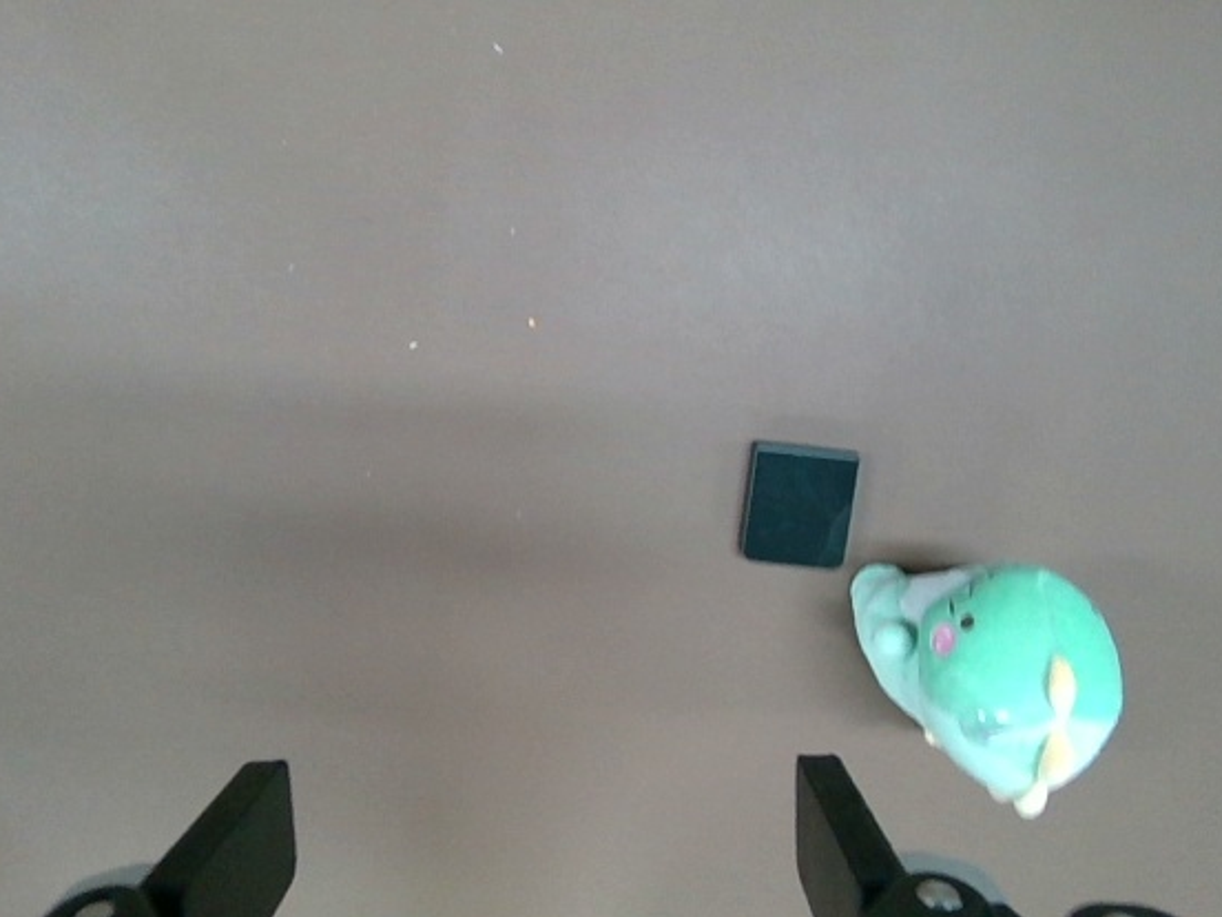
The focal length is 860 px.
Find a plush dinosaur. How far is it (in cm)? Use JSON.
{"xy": [997, 656], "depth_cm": 44.5}
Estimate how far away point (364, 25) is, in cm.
55.9
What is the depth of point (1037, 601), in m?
0.45
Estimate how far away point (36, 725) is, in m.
0.65
